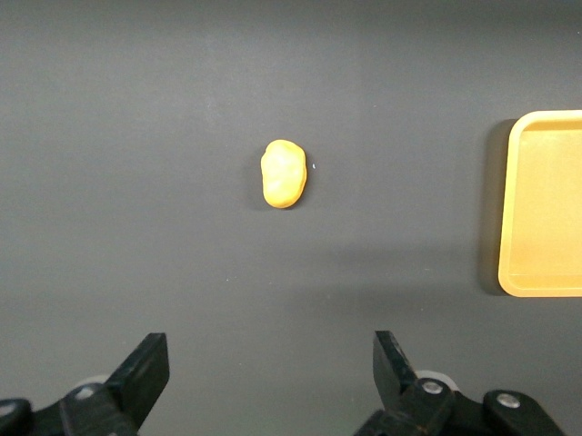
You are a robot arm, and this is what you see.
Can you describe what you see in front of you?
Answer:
I see a mostly bare grey surface with a small, lumpy yellow object near the middle. A shallow yellow-orange tray sits partly in view on the right, and dark gripper parts show along the bottom edge.
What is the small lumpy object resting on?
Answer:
It is resting on a plain grey surface.
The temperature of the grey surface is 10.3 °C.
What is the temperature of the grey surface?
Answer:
The grey surface is at 10.3 °C.
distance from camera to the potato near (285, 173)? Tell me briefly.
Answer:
470 mm.
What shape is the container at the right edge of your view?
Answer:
It looks rectangular with rounded corners, though part of it is cut off by the edge of the view.
